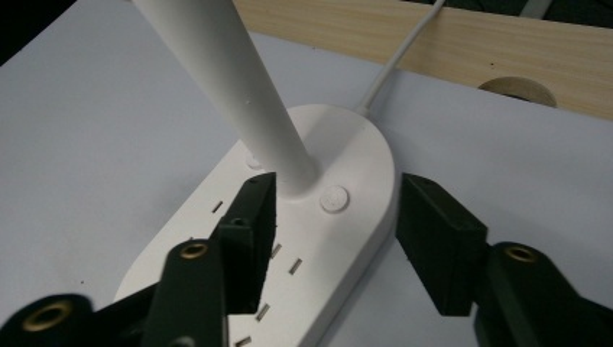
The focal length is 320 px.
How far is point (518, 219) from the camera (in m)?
0.153
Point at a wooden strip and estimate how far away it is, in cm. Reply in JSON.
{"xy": [461, 49], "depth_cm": 23.8}
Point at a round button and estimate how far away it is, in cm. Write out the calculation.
Position in the image: (333, 197)
Edge pixels: (328, 212), (341, 186)
Size in pixels = √((341 − 328)² + (212 − 186)²) = 29 px
True size ≈ 1.4 cm
Depth = focal length × true size ÷ size in pixels = 320 × 1.4 ÷ 29 = 15.4 cm
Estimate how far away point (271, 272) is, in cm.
14.3
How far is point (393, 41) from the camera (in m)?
0.263
